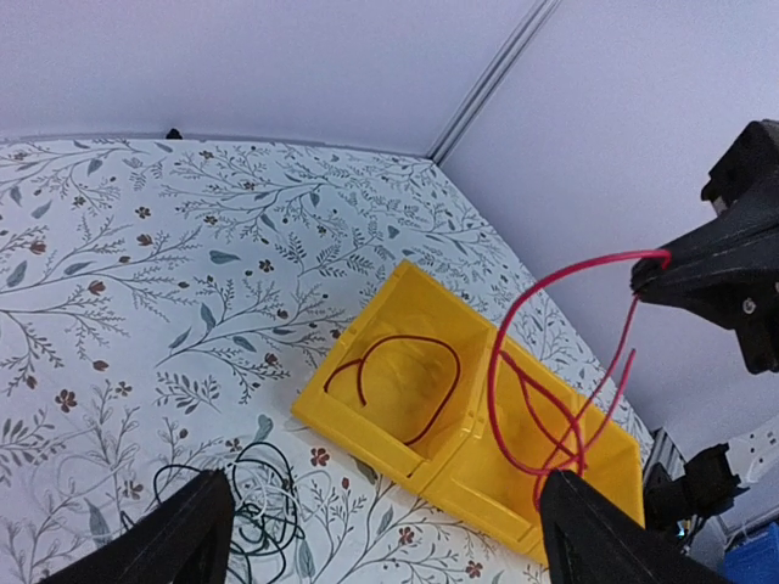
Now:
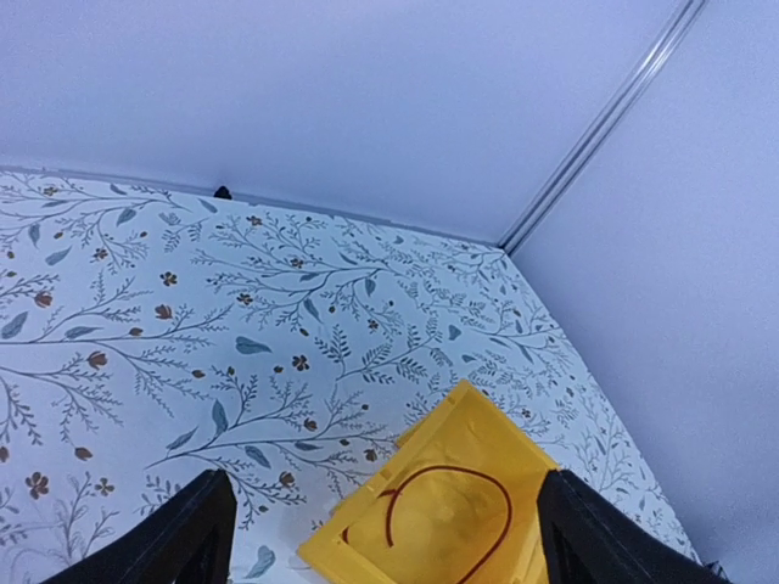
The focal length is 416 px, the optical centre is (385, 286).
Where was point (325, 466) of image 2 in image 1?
[300, 346]
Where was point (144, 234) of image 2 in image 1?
[113, 178]
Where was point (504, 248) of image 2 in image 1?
[432, 159]
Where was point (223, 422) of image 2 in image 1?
[211, 320]
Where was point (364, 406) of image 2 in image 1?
[324, 296]
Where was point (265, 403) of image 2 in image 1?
[243, 301]
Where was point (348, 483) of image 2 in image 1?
[321, 357]
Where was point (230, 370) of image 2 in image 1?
[209, 278]
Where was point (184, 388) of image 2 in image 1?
[174, 298]
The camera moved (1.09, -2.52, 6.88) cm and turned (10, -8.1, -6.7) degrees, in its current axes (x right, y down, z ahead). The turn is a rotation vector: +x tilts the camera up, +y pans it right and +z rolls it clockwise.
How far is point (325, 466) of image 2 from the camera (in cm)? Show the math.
Same point in image 1: (300, 346)
Lens distortion: too large to triangulate
Estimated depth ≈ 29.5 cm
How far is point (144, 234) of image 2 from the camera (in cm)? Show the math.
Same point in image 1: (113, 178)
Lens distortion: too large to triangulate
Estimated depth ≈ 35.9 cm
